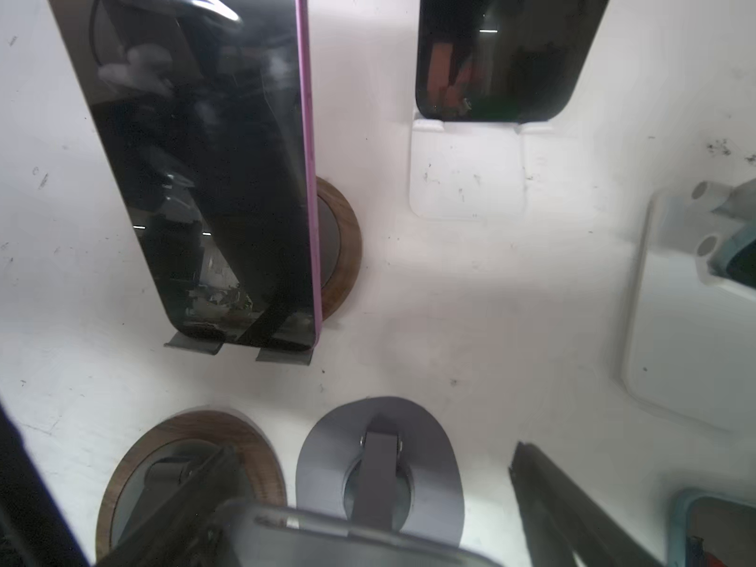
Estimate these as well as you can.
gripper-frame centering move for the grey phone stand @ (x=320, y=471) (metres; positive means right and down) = (-0.031, 0.067)
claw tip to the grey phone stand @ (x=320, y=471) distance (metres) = 0.086
